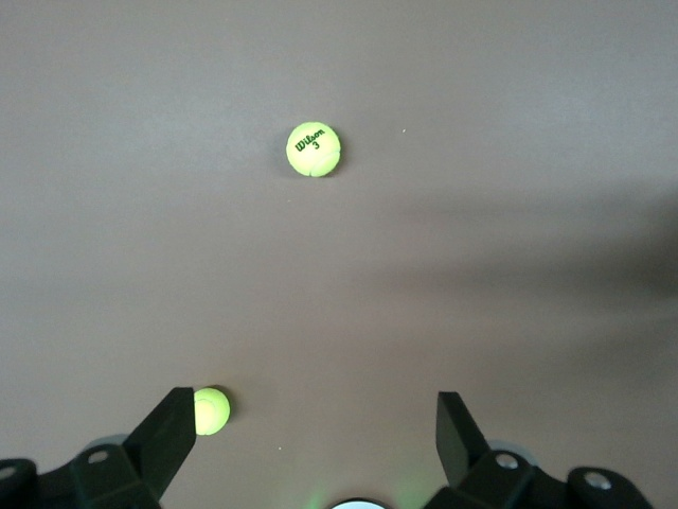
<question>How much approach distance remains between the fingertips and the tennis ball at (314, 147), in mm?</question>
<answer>~351 mm</answer>
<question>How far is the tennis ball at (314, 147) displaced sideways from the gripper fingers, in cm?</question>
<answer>left: 2.5 cm</answer>
